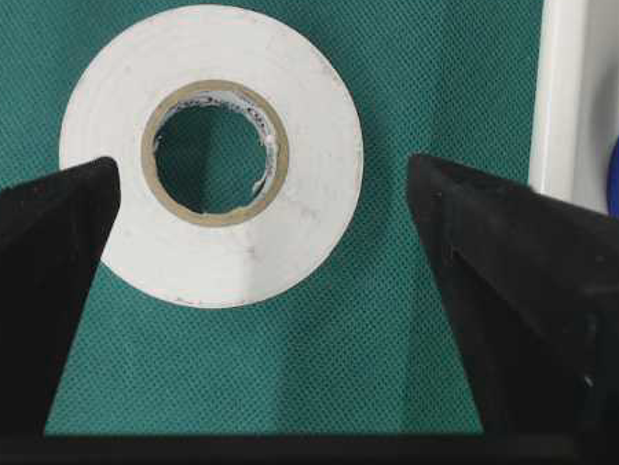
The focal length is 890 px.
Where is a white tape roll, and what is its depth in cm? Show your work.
Pixel: (233, 58)
Opposite edges: (154, 17), (278, 292)
Apparent span = √((278 - 154)² + (292 - 17)²) = 302 px
Actual span ≈ 7.4 cm
Distance = focal length × actual span / apparent span = 890 × 7.4 / 302 = 21.8 cm
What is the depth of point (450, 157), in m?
0.248
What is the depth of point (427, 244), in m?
0.146
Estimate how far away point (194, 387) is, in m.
0.229
